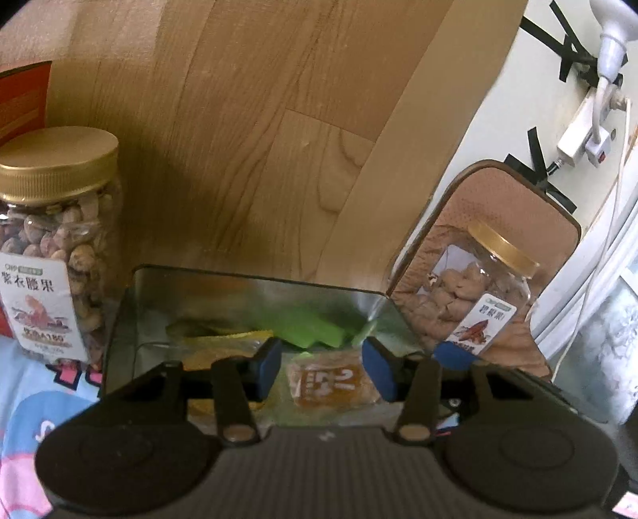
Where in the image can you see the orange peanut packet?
(333, 383)

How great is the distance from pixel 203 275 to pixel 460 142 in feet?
0.877

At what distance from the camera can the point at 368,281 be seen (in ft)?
1.168

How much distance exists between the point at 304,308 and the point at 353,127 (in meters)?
0.158

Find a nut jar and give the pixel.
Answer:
[56, 248]

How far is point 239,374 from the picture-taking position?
0.285 feet

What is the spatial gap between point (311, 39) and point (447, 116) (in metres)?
0.145

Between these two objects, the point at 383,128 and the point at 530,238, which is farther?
the point at 530,238

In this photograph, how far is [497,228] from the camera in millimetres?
319

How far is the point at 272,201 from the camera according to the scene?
0.266 metres

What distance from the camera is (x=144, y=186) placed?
22.2 centimetres

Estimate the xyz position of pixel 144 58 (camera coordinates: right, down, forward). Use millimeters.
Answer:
(-142, -168, 151)

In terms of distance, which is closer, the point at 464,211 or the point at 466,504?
the point at 466,504

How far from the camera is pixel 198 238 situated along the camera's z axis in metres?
0.270

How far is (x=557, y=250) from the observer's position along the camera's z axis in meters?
0.391

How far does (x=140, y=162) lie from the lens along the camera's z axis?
208 millimetres

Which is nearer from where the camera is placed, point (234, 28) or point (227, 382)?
point (227, 382)

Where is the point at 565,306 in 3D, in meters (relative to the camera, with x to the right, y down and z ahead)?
(0.469, 0.063, 0.442)

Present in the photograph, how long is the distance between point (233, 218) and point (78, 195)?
165 mm

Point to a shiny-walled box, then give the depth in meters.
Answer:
(255, 296), 0.207 meters
